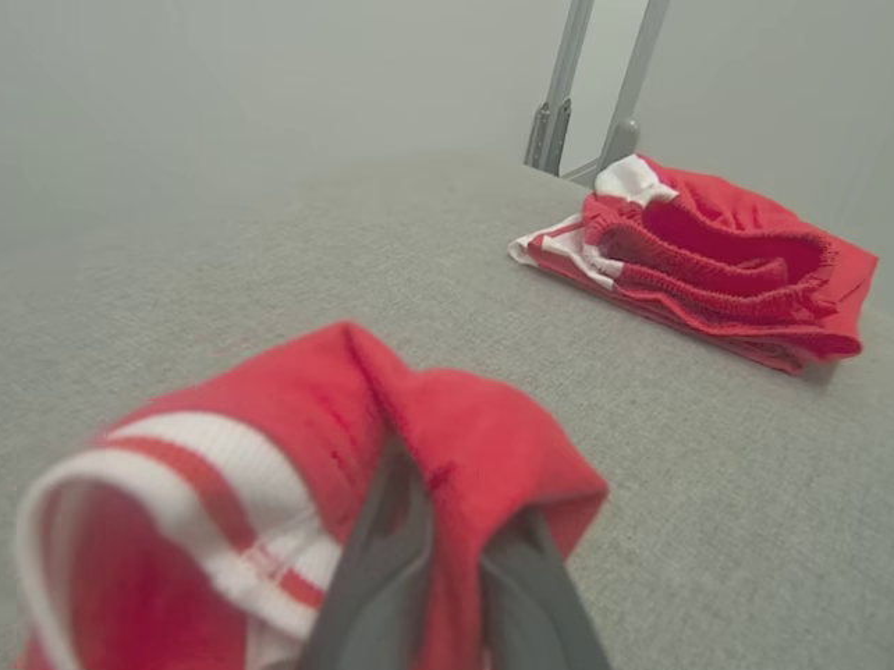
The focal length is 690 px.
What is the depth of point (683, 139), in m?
1.046
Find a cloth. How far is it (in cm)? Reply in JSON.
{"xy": [688, 247], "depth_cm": 33.0}
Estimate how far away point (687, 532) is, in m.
0.219
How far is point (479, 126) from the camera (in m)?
1.040
